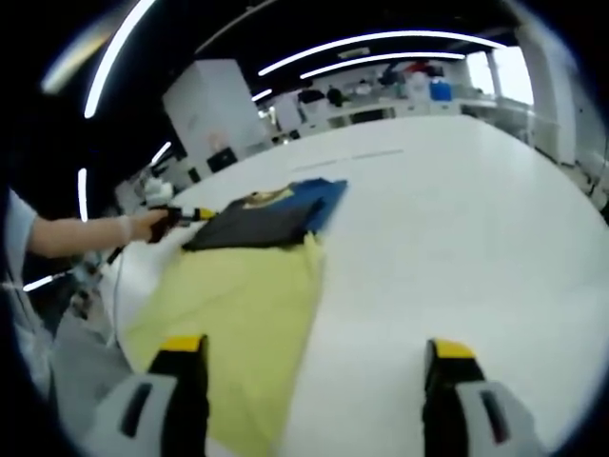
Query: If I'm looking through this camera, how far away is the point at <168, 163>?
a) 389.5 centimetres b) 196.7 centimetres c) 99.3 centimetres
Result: a) 389.5 centimetres
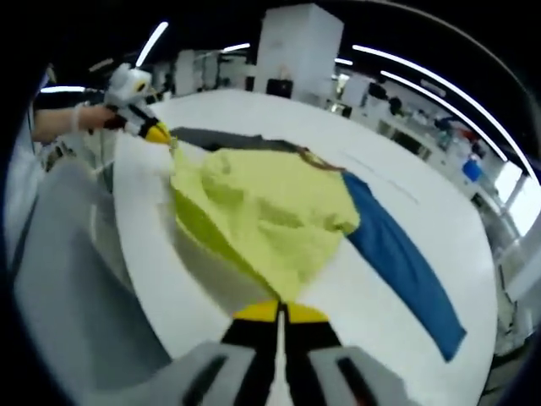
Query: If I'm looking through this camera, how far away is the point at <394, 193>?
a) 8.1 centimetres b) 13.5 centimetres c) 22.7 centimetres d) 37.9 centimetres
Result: d) 37.9 centimetres
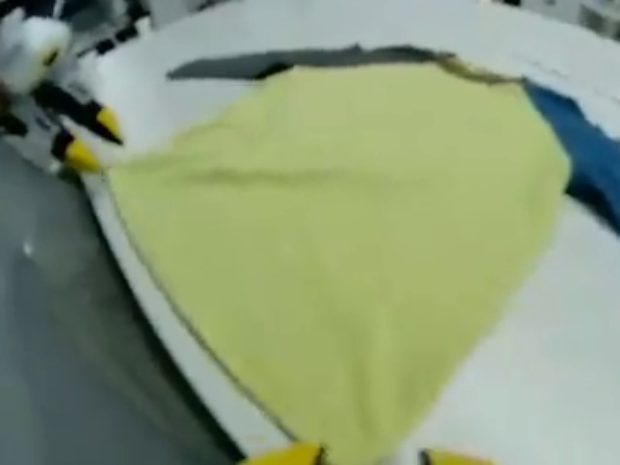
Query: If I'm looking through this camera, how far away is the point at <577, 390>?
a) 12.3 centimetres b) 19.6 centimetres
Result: a) 12.3 centimetres
